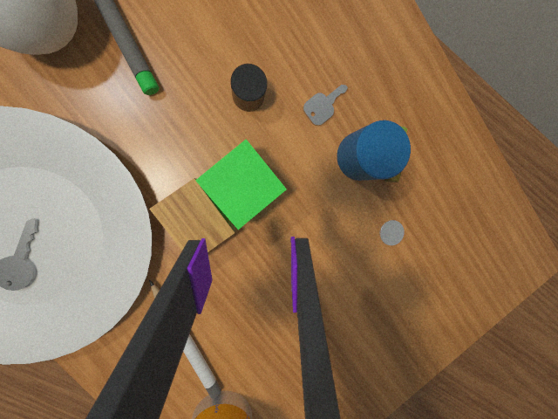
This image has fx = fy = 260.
the key at pixel x=322, y=106 depth value	9.0 in
the coin at pixel x=391, y=232 distance to camera	9.8 in
the cube at pixel x=241, y=184 depth from viewpoint	7.2 in
the cylinder at pixel x=248, y=86 distance from lens	7.7 in
the block at pixel x=193, y=216 distance from lens	7.8 in
